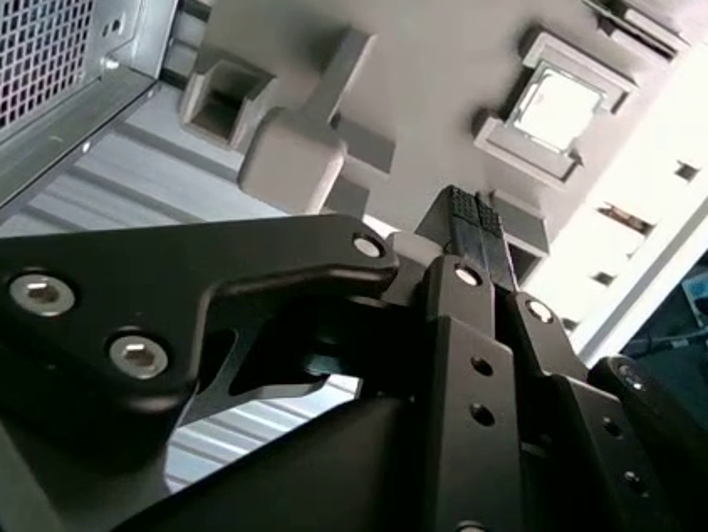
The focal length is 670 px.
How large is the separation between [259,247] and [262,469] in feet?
0.13

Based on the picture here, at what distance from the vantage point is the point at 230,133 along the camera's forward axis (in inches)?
13.14

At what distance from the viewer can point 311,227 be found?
0.377 feet

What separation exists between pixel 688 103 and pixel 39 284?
341 millimetres

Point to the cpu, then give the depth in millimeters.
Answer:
(554,108), 323 millimeters

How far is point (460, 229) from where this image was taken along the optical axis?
0.497 ft

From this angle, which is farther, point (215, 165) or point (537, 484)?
point (215, 165)

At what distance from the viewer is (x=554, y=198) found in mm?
364

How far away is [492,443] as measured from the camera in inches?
3.14

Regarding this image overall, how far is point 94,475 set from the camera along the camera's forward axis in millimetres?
73

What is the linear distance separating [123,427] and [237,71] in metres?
0.30

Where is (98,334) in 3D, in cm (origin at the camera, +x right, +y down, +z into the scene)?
(-2.7, 0.7, 7.4)

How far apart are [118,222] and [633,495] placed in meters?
0.39

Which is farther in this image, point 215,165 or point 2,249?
point 215,165

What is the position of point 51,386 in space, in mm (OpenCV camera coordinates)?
(-30, 12, 70)

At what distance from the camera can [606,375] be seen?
11.7cm

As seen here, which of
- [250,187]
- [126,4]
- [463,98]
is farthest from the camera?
[463,98]

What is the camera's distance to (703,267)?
1268 mm
